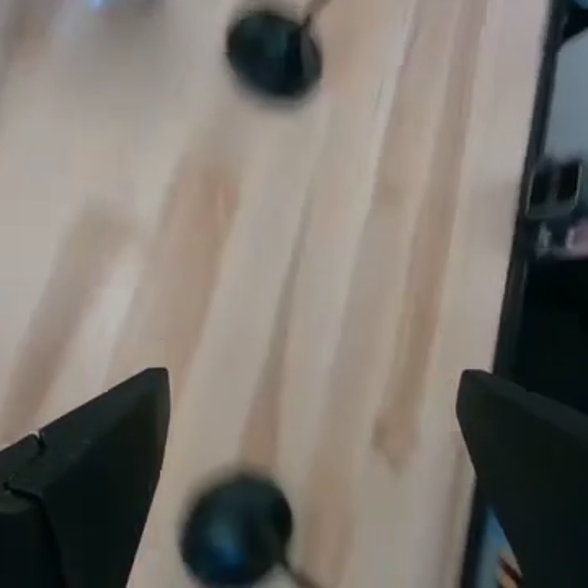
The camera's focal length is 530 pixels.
### Estimate how much forward motion is left before the fingertips draw even with the black stemmed holder at (237, 530). I need it in cm. Digits only.
15

### The black stemmed holder at (237, 530): lateral and vertical shift needed to align the TCP, in cm? Digits only. Use signs: + is right and up.
-3, -17

